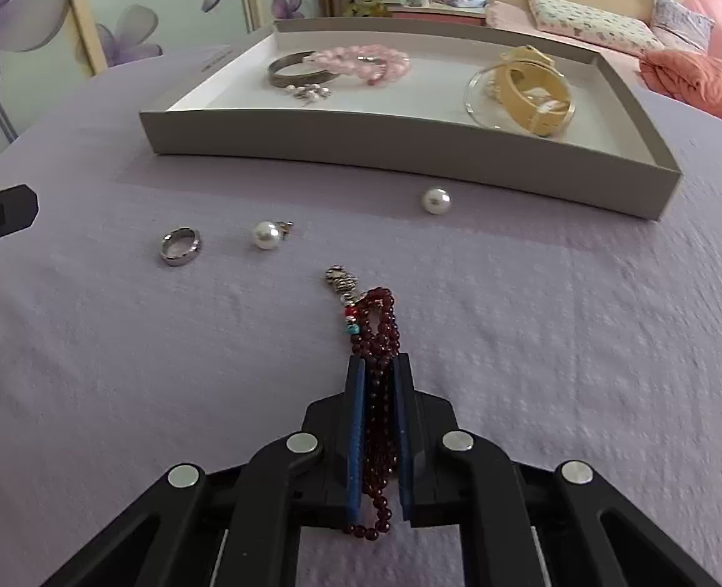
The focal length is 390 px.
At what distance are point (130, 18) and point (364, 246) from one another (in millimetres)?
1055

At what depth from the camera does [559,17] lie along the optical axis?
1.17 m

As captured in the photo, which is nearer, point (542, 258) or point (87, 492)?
point (87, 492)

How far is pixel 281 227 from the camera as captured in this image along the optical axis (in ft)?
0.56

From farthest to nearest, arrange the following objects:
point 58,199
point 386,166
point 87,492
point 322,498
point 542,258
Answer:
1. point 58,199
2. point 386,166
3. point 542,258
4. point 87,492
5. point 322,498

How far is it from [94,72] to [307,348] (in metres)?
0.91

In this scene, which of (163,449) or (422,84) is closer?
(163,449)

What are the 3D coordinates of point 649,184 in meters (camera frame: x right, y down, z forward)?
(0.145, -0.053, 0.148)

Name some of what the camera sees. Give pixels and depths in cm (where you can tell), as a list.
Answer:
- tray (405,154): 18.3 cm
- silver bangle (290,71)
- yellow bangle (537,99)
- purple table (630,365): 12.2 cm
- red bead necklace (376,320)

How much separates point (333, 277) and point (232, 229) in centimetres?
6.2

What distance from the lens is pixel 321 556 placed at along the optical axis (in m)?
0.10

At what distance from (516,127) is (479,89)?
0.192 ft

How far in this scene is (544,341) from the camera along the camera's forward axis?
0.13 meters

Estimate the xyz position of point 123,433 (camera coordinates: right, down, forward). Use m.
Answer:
(-0.089, 0.053, 0.118)

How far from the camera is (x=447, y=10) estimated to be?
1412mm

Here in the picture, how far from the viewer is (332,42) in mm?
317

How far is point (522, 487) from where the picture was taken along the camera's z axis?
66mm

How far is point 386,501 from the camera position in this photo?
0.10 meters
